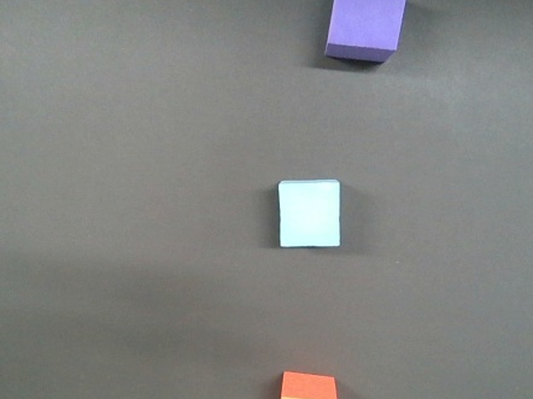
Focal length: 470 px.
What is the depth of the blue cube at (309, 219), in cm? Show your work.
True span ≈ 6.5 cm
Opposite edges: (309, 180), (309, 246)
Span in pixels = 246 - 180 = 66 px
Distance = focal length · true span / span in pixels = 470 · 6.5 / 66 = 46.3 cm
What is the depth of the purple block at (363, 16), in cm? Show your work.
True span ≈ 6.1 cm
Opposite edges: (331, 11), (400, 22)
Span in pixels = √((400 - 331)² + (22 - 11)²) = 70 px
Distance = focal length · true span / span in pixels = 470 · 6.1 / 70 = 41.0 cm
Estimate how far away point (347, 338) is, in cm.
54.4
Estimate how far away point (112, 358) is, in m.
0.593
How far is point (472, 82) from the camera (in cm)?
46.1
